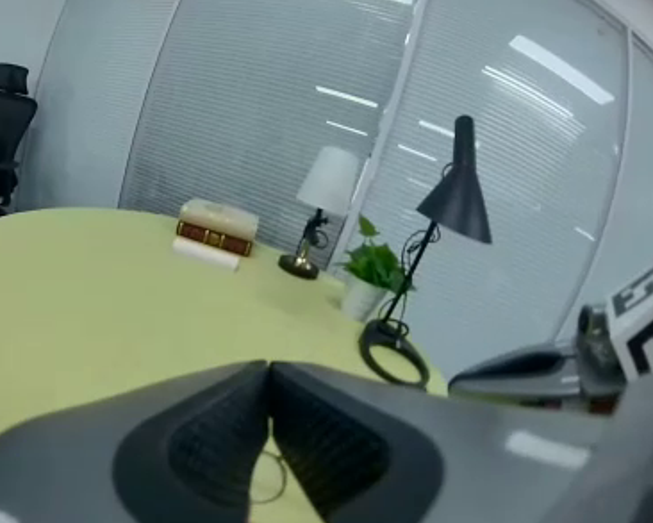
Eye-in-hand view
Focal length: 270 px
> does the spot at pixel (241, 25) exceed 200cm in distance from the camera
Nope
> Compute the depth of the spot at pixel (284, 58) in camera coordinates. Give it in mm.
About 905mm.
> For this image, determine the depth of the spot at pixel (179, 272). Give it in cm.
About 50.2cm.
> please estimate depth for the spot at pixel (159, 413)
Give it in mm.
The spot at pixel (159, 413) sits about 58mm away.
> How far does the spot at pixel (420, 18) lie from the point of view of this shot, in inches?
I'd say 33.1in.
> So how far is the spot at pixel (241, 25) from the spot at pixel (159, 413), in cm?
Around 136.5cm, point to point.
